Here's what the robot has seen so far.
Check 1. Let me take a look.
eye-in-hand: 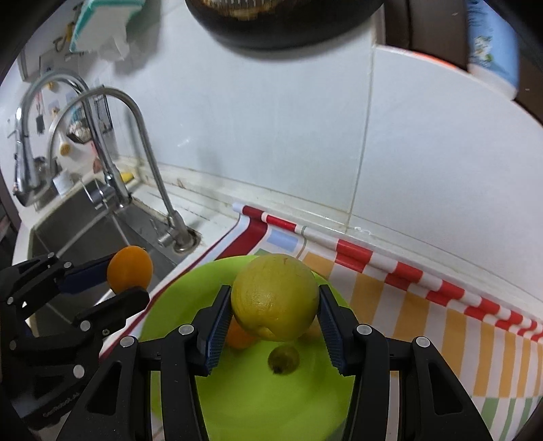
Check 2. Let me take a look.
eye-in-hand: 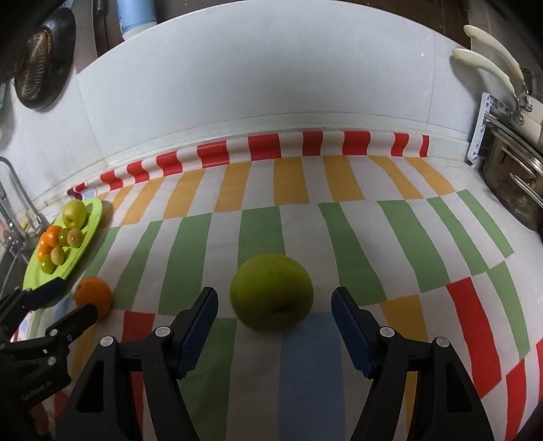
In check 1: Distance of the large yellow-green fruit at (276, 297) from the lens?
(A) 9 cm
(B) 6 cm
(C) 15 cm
(A) 9 cm
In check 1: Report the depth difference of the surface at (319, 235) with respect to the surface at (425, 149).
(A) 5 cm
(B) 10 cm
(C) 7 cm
(B) 10 cm
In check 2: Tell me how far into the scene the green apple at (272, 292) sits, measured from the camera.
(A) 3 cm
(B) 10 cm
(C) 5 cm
(B) 10 cm
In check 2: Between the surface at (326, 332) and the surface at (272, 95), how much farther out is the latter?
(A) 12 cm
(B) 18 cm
(A) 12 cm
